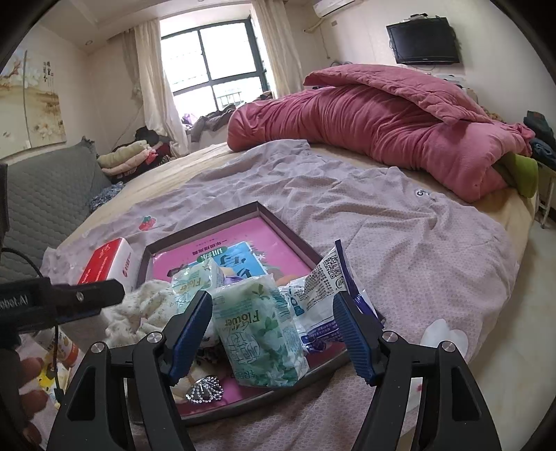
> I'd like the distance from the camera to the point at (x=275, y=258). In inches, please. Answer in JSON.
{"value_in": 11.3}
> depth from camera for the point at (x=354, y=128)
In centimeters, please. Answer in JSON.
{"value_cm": 55.5}
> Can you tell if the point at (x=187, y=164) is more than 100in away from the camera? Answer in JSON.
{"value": false}
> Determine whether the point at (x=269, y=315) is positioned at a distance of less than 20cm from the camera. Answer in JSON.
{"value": true}
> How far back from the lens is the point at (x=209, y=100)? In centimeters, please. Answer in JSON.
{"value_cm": 292.3}
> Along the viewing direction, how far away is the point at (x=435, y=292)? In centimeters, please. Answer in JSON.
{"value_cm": 17.5}
